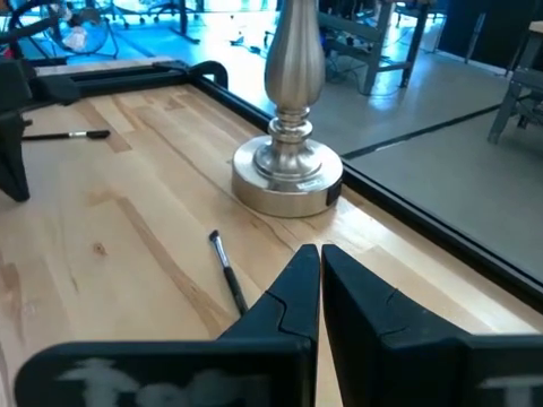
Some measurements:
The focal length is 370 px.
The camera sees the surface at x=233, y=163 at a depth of 16.3in.
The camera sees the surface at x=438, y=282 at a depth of 13.0in.
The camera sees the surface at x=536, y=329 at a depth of 11.5in.
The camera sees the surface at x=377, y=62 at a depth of 123.0in.
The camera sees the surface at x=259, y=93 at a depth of 113.5in.
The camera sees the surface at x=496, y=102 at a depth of 130.4in.
